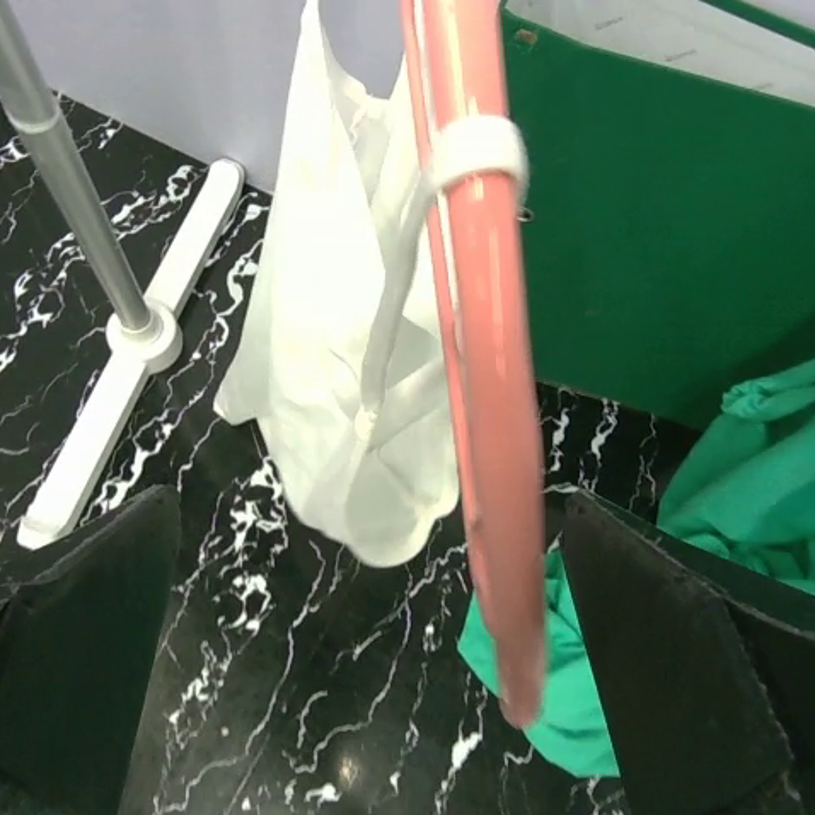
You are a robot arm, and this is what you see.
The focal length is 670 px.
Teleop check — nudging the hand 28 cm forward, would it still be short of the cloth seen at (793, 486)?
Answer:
No
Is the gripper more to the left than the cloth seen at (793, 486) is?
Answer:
Yes
